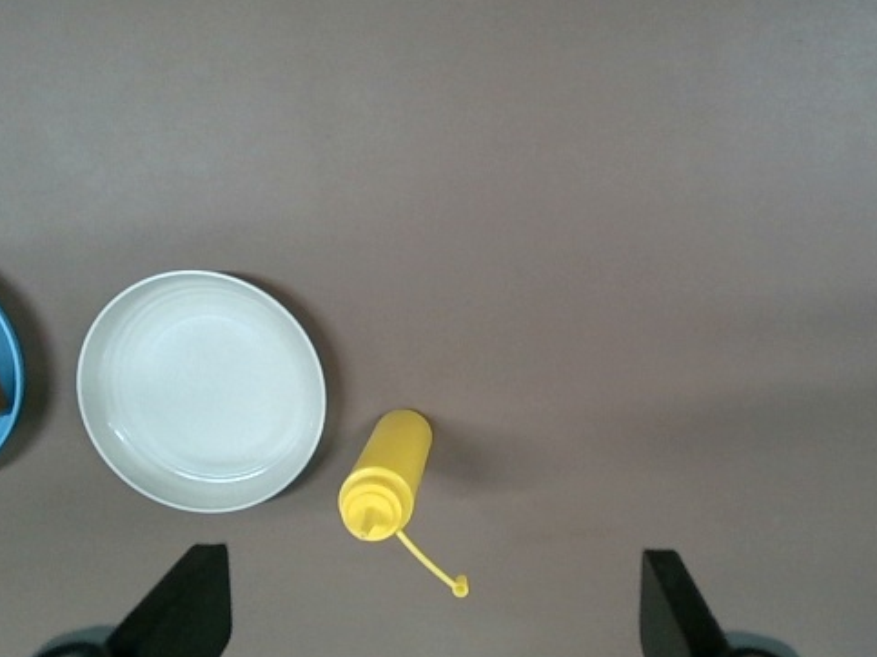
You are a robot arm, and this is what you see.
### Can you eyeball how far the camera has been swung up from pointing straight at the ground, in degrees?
12

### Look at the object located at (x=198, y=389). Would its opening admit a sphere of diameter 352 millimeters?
No.

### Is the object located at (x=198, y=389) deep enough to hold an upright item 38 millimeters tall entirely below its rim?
No.

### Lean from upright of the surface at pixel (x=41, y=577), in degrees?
90

